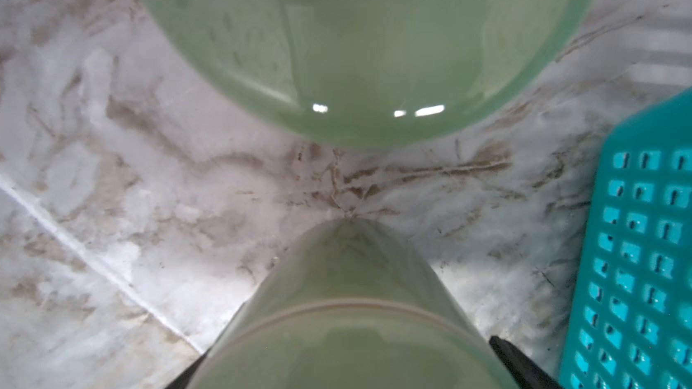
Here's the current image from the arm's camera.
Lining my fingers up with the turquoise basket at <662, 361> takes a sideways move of 0.096 meters to the right.
